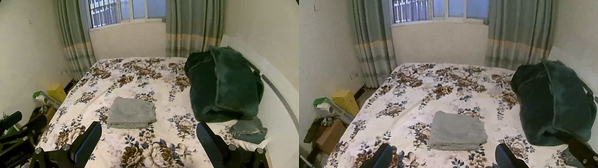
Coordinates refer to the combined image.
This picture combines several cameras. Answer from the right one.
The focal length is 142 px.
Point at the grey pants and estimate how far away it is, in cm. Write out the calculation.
Location: (457, 132)
Edges: (430, 129), (487, 137)
Size in the image = √((487 - 430)² + (137 - 129)²) = 58 px
Real size ≈ 33.9 cm
Depth = focal length · real size / size in the image = 142 · 33.9 / 58 = 83.0 cm
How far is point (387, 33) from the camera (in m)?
1.602
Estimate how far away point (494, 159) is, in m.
0.661
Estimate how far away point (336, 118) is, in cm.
122.0
